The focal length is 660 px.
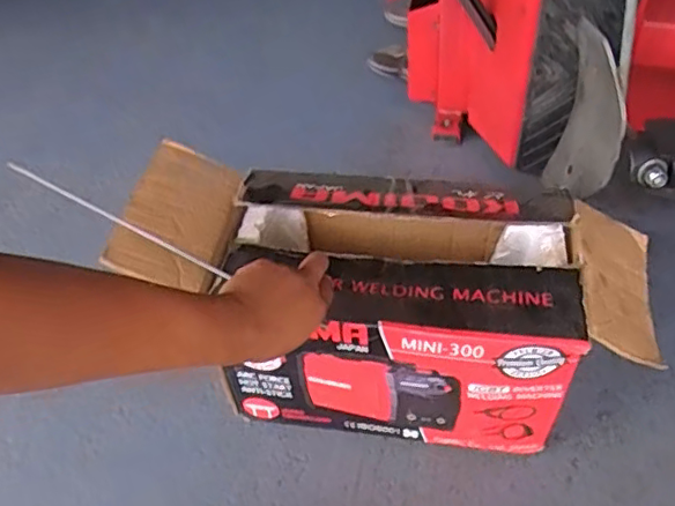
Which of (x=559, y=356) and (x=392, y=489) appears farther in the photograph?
(x=392, y=489)

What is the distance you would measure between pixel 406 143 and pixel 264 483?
60.9 cm

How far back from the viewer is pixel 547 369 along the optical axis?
2.143ft

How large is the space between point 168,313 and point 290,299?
14.3 centimetres

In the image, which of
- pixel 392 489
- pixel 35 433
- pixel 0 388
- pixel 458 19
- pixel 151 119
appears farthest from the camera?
pixel 151 119

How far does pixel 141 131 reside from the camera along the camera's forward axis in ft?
4.473

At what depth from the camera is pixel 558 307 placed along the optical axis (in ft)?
2.092

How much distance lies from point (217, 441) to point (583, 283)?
19.21 inches

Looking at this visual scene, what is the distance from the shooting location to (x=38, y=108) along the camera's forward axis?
4.329ft

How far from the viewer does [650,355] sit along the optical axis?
25.84 inches

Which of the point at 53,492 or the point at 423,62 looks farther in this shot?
the point at 423,62

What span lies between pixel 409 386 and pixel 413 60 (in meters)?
0.640

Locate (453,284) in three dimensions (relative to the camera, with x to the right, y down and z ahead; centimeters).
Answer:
(12.1, 3.3, 68.7)

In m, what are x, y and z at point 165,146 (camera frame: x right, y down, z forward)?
(-0.200, -0.125, 0.785)

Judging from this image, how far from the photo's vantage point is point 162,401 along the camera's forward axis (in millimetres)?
895

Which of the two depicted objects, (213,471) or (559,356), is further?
(213,471)

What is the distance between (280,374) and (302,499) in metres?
0.167

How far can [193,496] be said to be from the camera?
32.12 inches

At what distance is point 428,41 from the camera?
1.085m

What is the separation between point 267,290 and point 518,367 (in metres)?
0.265

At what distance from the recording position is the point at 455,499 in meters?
0.780

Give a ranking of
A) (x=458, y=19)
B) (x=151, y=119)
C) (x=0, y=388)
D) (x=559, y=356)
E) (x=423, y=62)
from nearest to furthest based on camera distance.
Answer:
(x=0, y=388)
(x=559, y=356)
(x=458, y=19)
(x=423, y=62)
(x=151, y=119)

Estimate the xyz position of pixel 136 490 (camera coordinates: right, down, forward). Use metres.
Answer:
(-0.248, 0.295, 0.833)
